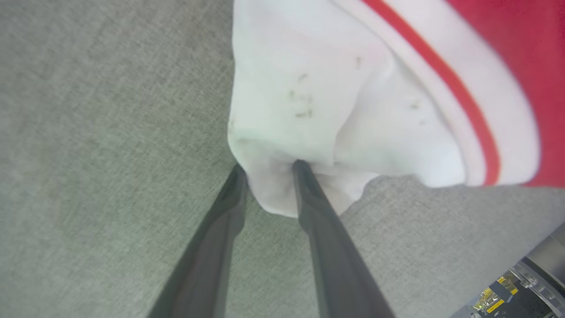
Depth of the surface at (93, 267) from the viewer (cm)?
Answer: Approximately 10.4 centimetres
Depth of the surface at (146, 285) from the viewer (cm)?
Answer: Approximately 10.9 centimetres
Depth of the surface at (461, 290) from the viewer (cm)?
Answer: Approximately 13.7 centimetres
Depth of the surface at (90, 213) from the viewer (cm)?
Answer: Approximately 9.3 centimetres
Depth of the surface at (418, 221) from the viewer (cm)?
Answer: Approximately 10.8 centimetres
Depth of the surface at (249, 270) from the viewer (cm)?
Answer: Approximately 11.0 centimetres
